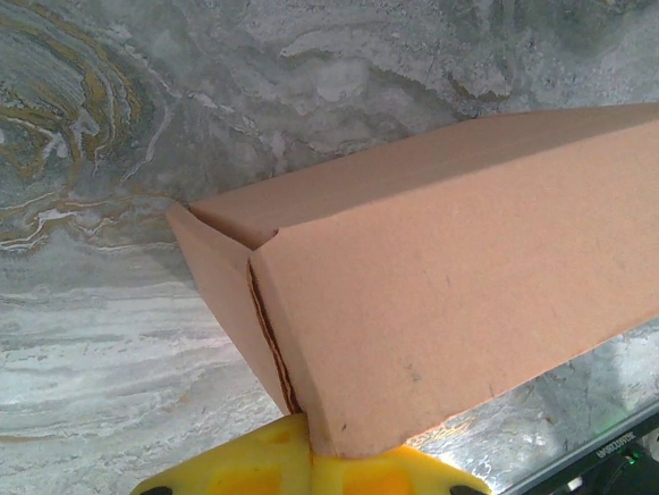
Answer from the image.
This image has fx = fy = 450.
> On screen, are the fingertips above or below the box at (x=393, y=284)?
below
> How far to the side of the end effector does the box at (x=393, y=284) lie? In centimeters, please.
right by 1.5
